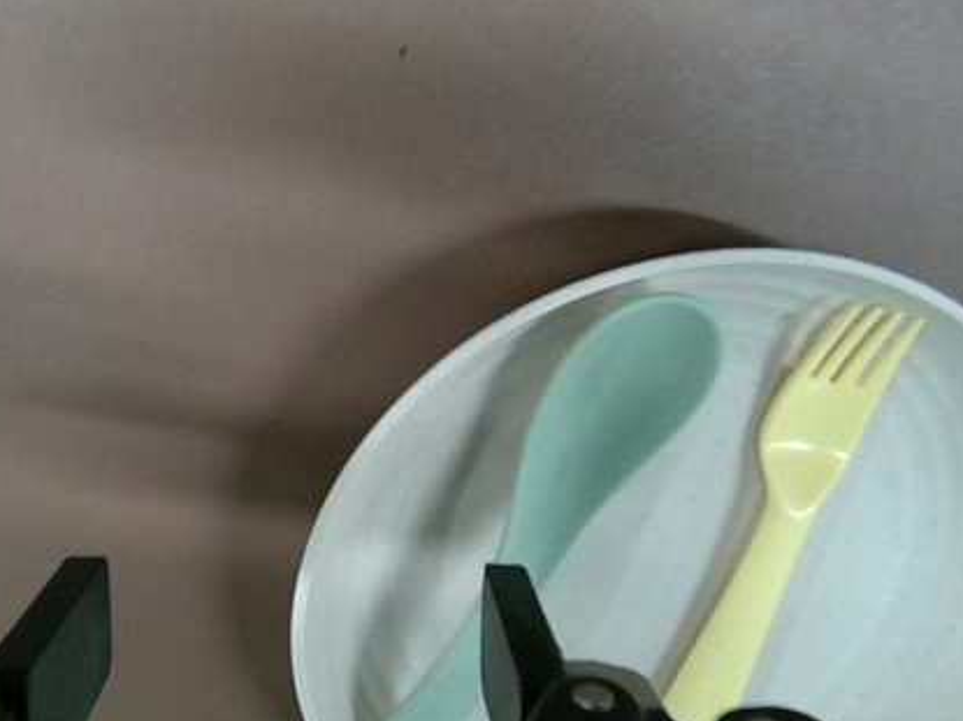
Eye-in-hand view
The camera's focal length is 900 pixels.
Prompt: Which way, right or left, should you tell someone standing behind the camera and facing the same way to turn so the muted green spoon at <634, 379> is straight ahead?
Response: right

Prompt: Where should a highlight box go to cover the muted green spoon at <634, 379>, left or right?
Response: right

Prompt: From the camera's view, if the gripper moved a little rightward, would the space between it and the yellow fork at <824, 402> get larger or smaller?
Response: smaller

